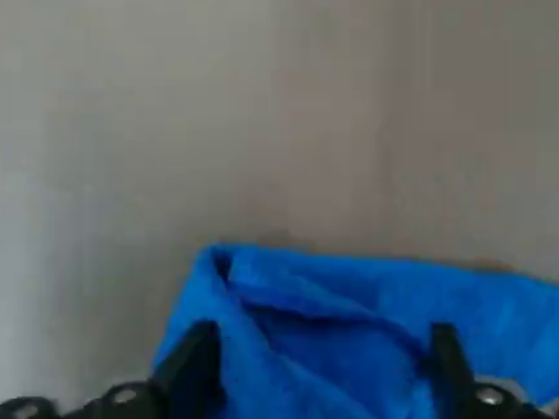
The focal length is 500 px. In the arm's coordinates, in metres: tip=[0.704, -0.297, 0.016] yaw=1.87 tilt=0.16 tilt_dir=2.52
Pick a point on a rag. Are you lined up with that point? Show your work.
Rag: at (364, 359)
Spot straight below the gripper: (326, 341)
Gap right in the picture ≈ 0.012 m
Gap up in the picture ≈ -0.006 m
Picture right, in the arm's axes = (cos(yaw), sin(yaw)) = (cos(1.87), sin(1.87)) = (-0.295, 0.956)
Picture up, in the arm's axes = (-sin(yaw), cos(yaw)) = (-0.956, -0.295)
Move = gap right · picture right + gap up · picture up = 0.012 · (-0.295, 0.956) + (-0.006) · (-0.956, -0.295) = (0.002, 0.013) m
New position = tip + move = (0.704, -0.297) + (0.002, 0.013) = (0.706, -0.284) m
Length of the move = √(0.002² + 0.013²) = 0.013 m
Lined up (within 0.02 m)? 0.013 < 0.02, so yes
